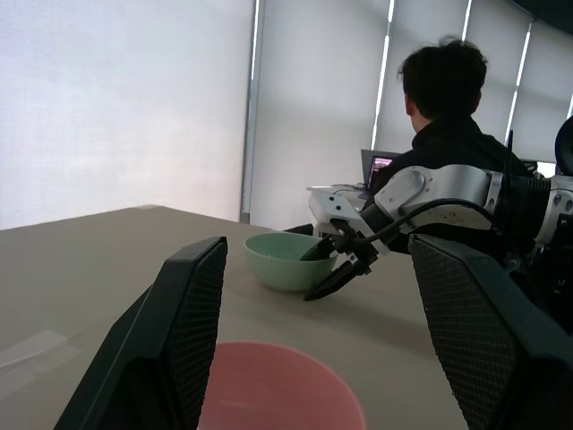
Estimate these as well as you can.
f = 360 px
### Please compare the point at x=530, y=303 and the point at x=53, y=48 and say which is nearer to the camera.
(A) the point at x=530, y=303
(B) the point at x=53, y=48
A

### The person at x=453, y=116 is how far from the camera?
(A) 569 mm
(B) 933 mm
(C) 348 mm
B

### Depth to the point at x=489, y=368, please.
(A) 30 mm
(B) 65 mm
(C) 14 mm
B

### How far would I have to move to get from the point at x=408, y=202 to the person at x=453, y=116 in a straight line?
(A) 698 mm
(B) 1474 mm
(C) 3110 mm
A

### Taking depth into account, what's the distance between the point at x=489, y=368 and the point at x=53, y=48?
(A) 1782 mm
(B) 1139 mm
B

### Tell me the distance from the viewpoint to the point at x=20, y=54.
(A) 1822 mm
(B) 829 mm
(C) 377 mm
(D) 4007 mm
B

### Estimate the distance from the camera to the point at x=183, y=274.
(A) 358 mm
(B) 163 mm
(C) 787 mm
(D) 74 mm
D

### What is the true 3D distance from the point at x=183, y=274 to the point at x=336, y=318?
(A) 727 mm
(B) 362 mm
B

